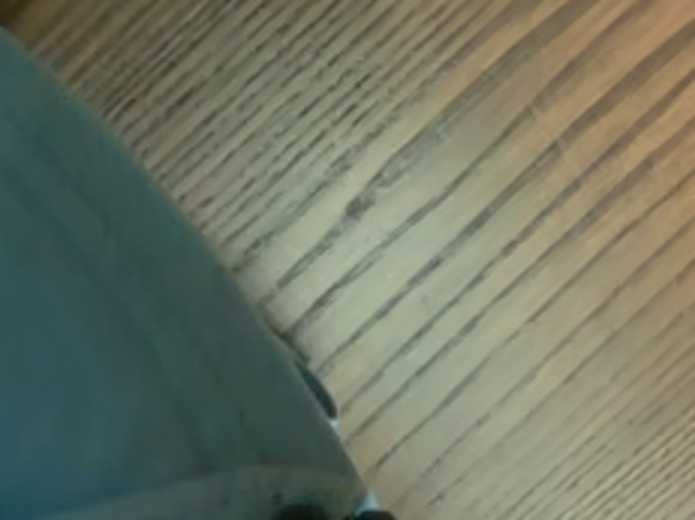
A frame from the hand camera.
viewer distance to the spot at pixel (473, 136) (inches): 7.7
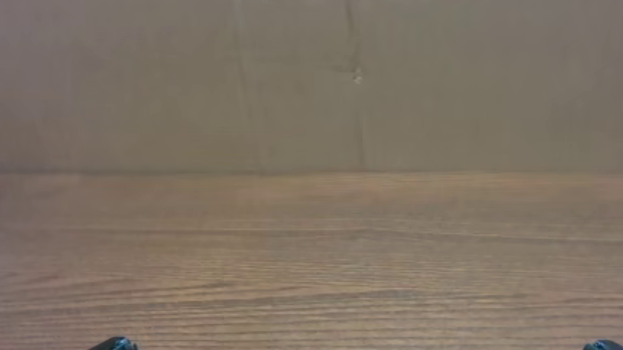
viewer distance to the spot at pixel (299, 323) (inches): 15.0
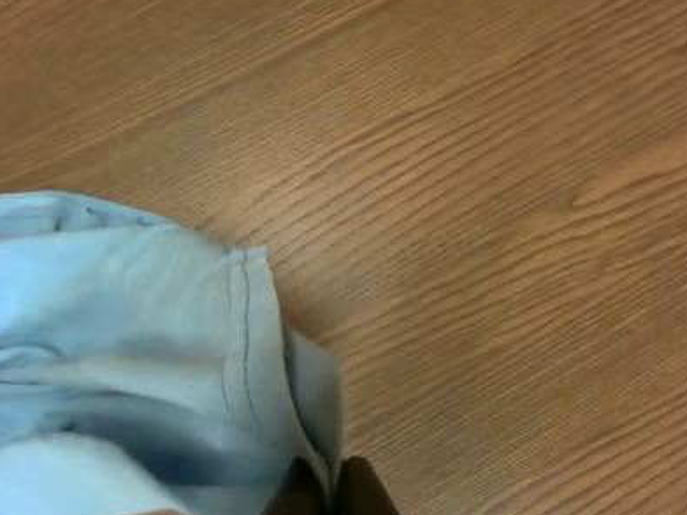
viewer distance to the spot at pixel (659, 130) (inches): 17.6
